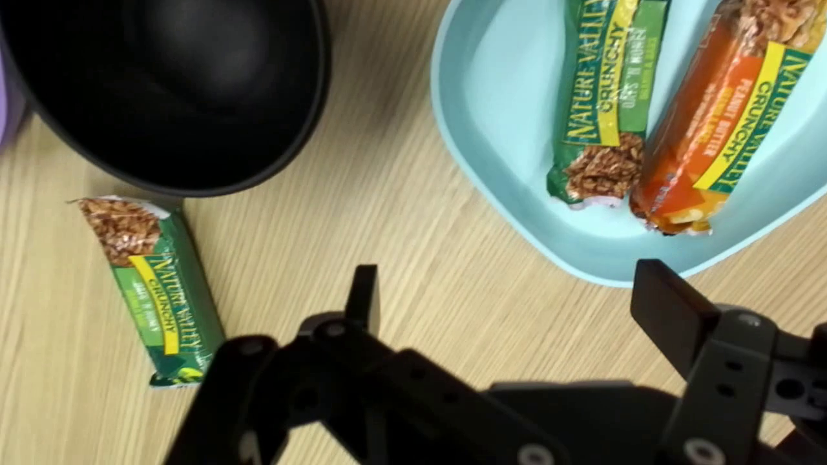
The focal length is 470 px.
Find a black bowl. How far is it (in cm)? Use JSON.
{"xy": [181, 97], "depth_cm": 22.1}
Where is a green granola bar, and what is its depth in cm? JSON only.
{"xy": [607, 97], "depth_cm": 22.0}
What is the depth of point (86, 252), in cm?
28.5
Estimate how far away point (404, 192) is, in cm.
25.9
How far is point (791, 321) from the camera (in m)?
0.29
